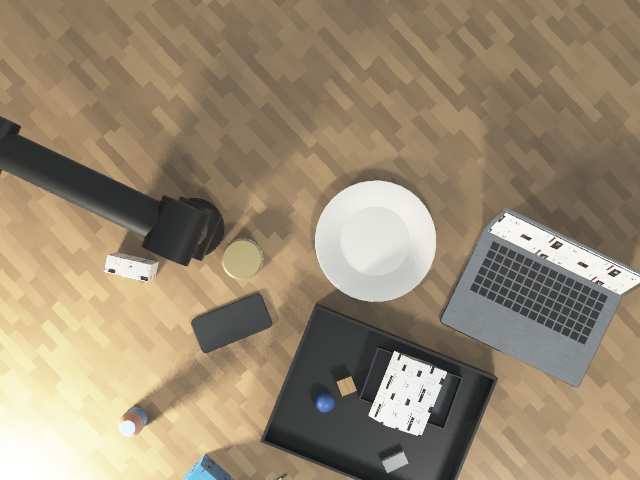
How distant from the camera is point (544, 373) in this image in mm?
3616

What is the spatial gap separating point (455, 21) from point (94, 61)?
75.0 centimetres

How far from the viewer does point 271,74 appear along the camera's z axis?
3.60 metres

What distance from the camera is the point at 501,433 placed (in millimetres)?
3619

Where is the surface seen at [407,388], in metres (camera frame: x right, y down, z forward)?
(0.176, 0.299, 3.515)

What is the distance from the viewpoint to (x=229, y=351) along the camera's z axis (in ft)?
11.86

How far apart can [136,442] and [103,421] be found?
0.08 metres

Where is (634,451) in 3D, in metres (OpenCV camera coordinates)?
(0.653, 0.439, 3.619)

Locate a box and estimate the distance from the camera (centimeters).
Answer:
(407,393), 351.8 centimeters

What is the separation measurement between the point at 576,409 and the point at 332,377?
1.675 ft

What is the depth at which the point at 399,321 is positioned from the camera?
3.61 metres

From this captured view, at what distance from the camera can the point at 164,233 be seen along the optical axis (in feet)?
10.28

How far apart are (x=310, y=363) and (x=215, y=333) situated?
8.12 inches

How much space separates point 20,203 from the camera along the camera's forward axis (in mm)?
3609

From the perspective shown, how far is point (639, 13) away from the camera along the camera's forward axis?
3.60 m

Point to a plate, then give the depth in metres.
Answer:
(375,241), 3.606 metres
